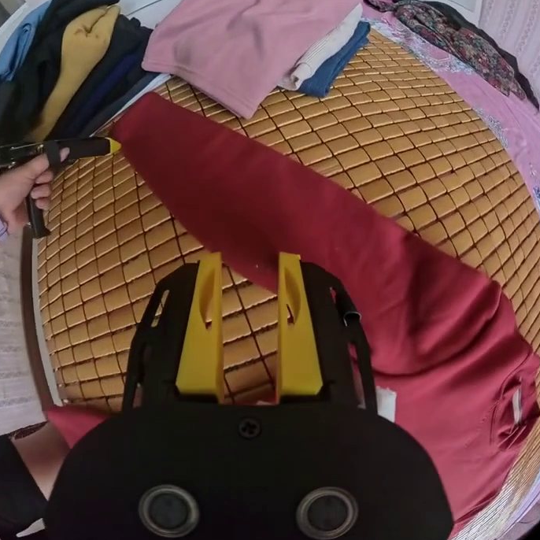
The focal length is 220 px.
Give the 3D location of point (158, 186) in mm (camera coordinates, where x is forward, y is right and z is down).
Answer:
(218, -125, -94)

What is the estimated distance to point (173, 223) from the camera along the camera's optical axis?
0.683 feet

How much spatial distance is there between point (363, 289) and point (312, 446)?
156 mm

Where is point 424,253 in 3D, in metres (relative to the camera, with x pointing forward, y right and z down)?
(0.178, 0.144, -0.013)

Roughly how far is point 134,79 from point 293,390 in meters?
0.424

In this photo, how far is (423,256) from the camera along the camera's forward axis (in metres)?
0.178

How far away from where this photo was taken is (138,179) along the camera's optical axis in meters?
0.223

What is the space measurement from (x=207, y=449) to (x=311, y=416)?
2.7 cm

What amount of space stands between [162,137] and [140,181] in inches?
2.62

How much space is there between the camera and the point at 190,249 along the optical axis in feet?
0.664

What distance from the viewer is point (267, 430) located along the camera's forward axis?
0.047 m

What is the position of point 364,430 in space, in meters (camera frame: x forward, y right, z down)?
(0.046, 0.025, 0.041)

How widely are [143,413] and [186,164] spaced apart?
239 mm

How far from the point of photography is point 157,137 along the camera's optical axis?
0.755ft

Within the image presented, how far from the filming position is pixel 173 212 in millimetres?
210

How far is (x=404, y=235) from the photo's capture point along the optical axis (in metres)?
0.184

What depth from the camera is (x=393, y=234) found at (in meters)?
0.183

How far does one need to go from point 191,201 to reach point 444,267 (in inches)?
9.95
